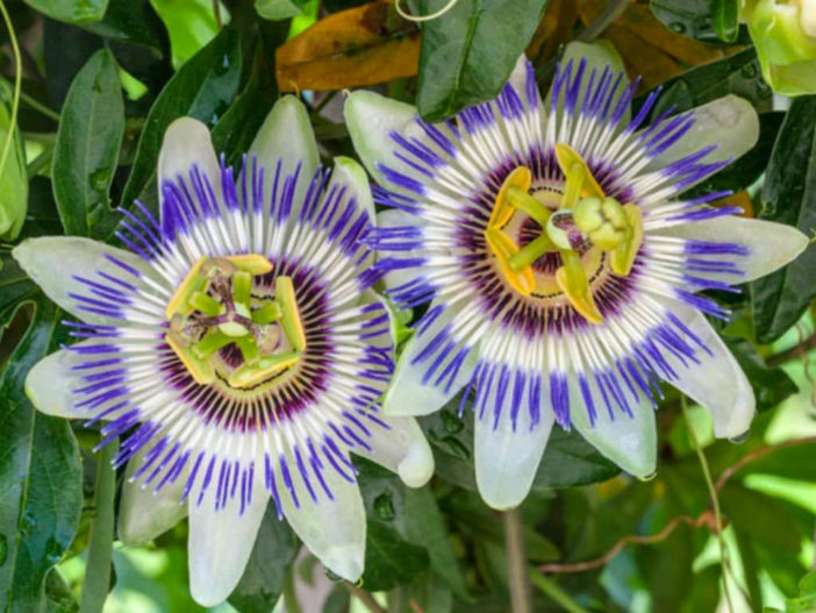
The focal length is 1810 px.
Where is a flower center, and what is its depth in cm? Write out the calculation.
Location: (564, 232)
Edges: (494, 204), (634, 257)
Size in pixels = sqrt((634 - 494)**2 + (257 - 204)**2) = 150 px
True size ~ 2.7 cm
Distance from the camera = focal length * true size / size in pixels = 1810 * 2.7 / 150 = 32.6 cm
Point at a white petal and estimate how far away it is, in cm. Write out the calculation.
Location: (751, 236)
Edges: (658, 232), (803, 250)
Size in pixels = sqrt((803 - 658)**2 + (250 - 232)**2) = 146 px
True size ~ 2.6 cm
Distance from the camera = focal length * true size / size in pixels = 1810 * 2.6 / 146 = 32.2 cm
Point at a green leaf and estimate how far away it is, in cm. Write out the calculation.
Location: (88, 149)
Edges: (79, 235), (100, 49)
Size in pixels = sqrt((100 - 79)**2 + (235 - 49)**2) = 187 px
True size ~ 3.5 cm
Distance from the camera = focal length * true size / size in pixels = 1810 * 3.5 / 187 = 33.9 cm
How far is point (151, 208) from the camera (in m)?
0.337
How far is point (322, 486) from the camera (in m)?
0.333
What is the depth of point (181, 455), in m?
0.334
